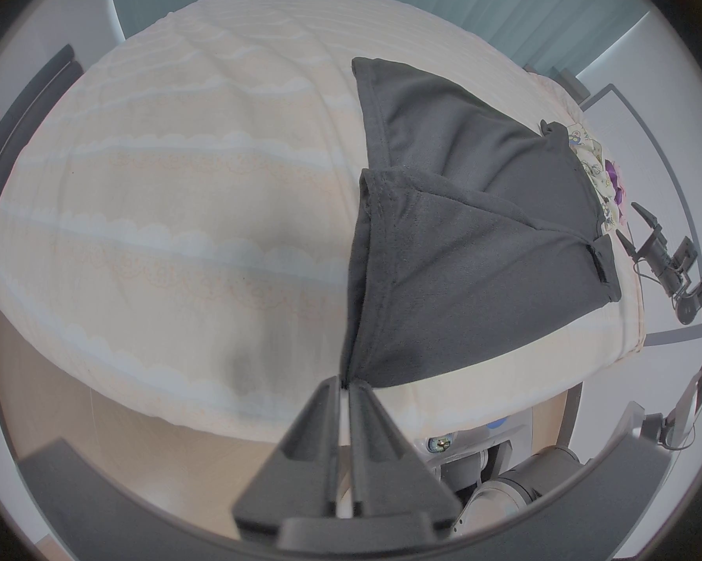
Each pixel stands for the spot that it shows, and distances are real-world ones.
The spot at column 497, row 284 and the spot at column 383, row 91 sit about 20.1 cm from each other.
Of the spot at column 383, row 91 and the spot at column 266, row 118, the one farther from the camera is the spot at column 383, row 91.
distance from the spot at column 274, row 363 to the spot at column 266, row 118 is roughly 17.0 cm
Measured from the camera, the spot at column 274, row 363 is 9.6 cm away.
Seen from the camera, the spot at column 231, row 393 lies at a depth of 8.9 cm.
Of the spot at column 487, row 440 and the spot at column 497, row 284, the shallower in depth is the spot at column 497, row 284.
